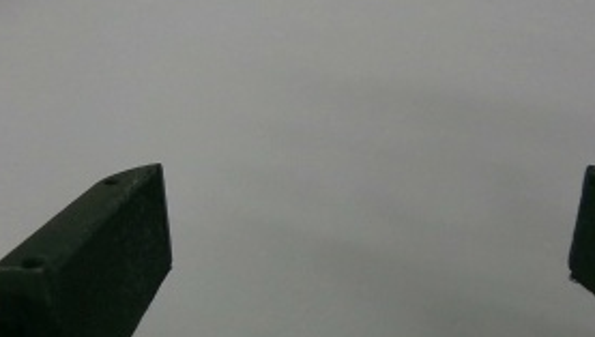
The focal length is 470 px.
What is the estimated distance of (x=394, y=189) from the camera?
0.491ft

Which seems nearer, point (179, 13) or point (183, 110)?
point (183, 110)

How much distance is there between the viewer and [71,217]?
0.074 metres

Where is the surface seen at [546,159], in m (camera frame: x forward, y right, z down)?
(0.148, 0.082, -0.003)

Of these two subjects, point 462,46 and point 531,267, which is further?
point 462,46

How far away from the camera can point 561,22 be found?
18.3 centimetres

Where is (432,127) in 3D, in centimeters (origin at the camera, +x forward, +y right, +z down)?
(16.1, 4.8, -1.4)

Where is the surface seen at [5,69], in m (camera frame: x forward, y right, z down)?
(0.206, -0.125, -0.043)

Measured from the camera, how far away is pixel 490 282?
0.129 m

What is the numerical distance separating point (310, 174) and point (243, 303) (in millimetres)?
47

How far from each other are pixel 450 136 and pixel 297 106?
0.185 feet

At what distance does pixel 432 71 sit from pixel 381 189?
57mm

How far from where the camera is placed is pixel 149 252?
8.7 centimetres

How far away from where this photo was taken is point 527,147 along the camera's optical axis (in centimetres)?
15.2

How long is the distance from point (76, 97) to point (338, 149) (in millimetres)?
109

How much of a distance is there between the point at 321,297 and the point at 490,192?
0.063m

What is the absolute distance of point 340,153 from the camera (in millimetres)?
160

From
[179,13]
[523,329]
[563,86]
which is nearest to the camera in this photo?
[523,329]

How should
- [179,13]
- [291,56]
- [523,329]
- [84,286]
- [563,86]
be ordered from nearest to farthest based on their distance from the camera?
[84,286], [523,329], [563,86], [291,56], [179,13]

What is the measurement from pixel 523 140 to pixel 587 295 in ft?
0.176

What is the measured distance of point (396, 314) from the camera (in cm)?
12.8

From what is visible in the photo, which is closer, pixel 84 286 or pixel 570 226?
pixel 84 286

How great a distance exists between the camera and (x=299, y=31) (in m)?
0.198
